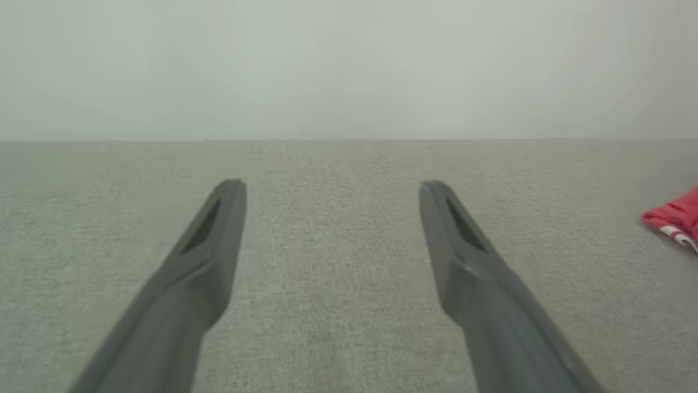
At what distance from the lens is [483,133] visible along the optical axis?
629mm

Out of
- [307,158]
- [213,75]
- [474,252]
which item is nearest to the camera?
[474,252]

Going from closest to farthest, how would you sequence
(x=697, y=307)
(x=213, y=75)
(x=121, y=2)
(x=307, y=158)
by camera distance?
(x=697, y=307) < (x=307, y=158) < (x=121, y=2) < (x=213, y=75)

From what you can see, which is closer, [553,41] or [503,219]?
[503,219]

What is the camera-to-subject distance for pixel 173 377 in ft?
0.220

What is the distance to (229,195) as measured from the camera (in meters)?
0.098

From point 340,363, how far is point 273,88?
0.406 m

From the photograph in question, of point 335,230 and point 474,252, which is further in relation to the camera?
point 335,230

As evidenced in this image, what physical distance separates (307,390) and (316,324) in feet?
0.106

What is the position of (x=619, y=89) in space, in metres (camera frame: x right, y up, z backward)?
(0.394, 0.155, -0.641)

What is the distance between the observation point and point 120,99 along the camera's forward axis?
0.488 meters

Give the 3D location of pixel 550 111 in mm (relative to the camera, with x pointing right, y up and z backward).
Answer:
(290, 123, -634)

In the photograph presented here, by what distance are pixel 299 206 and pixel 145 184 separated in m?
0.107

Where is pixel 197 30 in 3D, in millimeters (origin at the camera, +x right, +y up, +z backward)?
(-170, 187, -470)

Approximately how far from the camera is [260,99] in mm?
529

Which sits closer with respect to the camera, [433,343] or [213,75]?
[433,343]

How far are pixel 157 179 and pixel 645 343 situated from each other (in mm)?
297

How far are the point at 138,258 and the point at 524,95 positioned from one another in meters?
0.554

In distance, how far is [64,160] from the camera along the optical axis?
305 millimetres

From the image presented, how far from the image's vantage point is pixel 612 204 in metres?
0.328

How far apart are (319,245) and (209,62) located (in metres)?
0.340

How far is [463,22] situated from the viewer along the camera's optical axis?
53.7 cm

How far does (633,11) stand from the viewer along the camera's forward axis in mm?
578
